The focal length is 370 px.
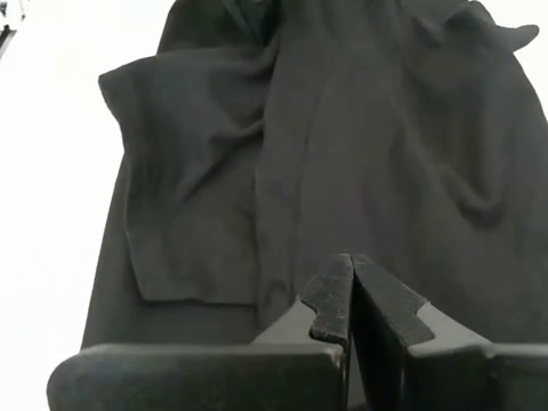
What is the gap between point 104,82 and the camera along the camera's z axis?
0.712 feet

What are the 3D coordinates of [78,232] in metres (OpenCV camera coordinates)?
(-0.110, 0.015, 0.221)

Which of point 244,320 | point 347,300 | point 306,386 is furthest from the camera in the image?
point 244,320

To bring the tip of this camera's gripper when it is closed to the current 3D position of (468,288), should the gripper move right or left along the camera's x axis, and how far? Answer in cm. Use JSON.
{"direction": "right", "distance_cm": 7.4}

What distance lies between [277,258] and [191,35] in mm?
167

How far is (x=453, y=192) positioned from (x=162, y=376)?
0.648 ft

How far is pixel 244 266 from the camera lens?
0.634 feet

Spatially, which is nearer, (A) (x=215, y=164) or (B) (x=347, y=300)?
(B) (x=347, y=300)

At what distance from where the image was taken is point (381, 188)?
20.4 centimetres

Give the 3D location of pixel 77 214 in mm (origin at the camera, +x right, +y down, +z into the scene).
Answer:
(-114, 5, 227)

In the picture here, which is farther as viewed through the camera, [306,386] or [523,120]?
[523,120]

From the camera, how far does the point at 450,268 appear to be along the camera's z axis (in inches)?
6.99

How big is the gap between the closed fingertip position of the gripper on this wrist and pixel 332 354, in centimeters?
7.4

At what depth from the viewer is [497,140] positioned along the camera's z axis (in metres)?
0.205

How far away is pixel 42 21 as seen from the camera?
0.326 metres

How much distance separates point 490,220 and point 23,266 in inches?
9.99

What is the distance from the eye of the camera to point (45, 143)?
0.255 meters

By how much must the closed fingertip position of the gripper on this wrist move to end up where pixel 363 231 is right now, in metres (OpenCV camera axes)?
(0.026, -0.005, 0.086)

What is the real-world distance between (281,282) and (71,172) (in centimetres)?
15.3

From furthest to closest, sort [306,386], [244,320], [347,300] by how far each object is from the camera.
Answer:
[244,320] → [347,300] → [306,386]

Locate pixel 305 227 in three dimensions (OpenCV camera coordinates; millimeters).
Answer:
(17, 12, 194)

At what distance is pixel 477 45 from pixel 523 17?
10.1 centimetres

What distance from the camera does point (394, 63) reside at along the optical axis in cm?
24.2

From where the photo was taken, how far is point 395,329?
0.202 feet

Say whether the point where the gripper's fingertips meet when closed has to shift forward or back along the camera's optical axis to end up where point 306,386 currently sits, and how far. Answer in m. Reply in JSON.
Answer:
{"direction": "back", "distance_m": 0.073}

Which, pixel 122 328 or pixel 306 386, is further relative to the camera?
pixel 122 328

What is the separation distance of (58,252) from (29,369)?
0.060 m
